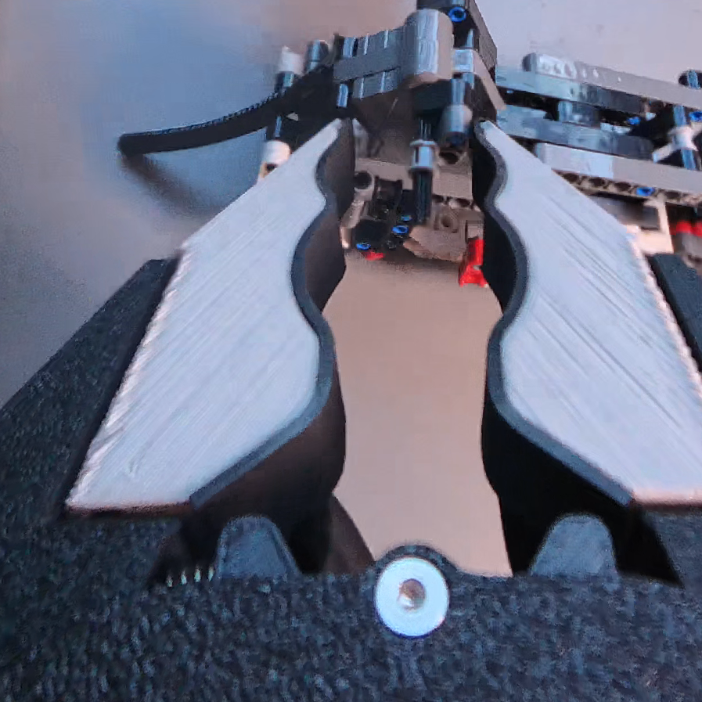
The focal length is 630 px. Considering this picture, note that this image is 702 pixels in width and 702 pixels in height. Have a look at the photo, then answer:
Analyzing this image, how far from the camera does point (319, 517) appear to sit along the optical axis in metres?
0.184

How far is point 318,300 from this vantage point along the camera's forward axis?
0.105 metres

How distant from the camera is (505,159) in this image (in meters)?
0.111

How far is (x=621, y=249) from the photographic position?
0.300 feet

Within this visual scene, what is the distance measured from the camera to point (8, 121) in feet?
0.699

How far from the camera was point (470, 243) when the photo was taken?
18.7 centimetres

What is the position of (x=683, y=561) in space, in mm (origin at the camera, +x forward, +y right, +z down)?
(62, 31, 18)

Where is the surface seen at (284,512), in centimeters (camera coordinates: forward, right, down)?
(7.9, -0.7, 1.6)

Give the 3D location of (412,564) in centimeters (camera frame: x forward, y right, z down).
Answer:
(6.4, 0.6, 1.8)

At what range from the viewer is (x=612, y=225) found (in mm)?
95

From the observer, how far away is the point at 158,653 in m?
0.058

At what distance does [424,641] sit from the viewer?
0.060 m
